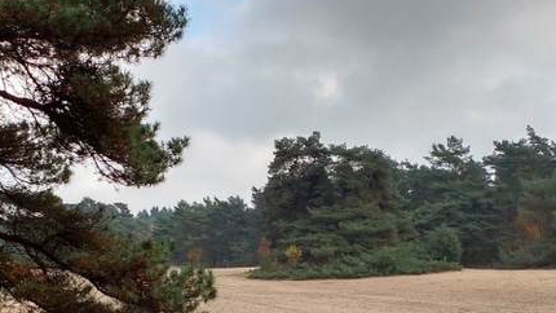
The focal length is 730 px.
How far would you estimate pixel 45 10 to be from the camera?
6361mm

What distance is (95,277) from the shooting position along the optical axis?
761cm

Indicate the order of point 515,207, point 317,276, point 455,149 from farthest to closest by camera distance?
point 455,149 > point 515,207 > point 317,276

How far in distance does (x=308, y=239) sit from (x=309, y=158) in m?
6.02

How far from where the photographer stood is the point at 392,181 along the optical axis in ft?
149

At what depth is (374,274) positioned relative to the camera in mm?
37886

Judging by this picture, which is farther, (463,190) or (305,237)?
(463,190)

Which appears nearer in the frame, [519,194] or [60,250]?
[60,250]

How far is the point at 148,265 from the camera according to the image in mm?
7609

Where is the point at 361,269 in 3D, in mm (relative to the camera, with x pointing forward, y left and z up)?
(37914, -4315, -5915)

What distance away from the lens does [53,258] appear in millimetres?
7987

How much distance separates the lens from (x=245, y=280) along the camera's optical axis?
3945 centimetres

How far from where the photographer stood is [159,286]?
7.54m

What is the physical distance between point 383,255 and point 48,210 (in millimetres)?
32177

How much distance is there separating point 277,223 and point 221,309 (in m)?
22.1

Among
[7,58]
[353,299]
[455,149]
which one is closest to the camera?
[7,58]

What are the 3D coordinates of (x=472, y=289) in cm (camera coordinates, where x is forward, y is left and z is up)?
(2866, -760, -522)

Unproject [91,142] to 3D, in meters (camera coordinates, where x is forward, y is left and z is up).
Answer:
(7.57, 1.94, 0.13)

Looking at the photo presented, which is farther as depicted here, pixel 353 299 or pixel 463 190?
pixel 463 190

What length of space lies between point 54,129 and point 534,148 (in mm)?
58220

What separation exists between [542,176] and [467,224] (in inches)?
423

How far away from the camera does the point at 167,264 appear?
7.91 m

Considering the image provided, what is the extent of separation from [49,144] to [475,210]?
49.9 m
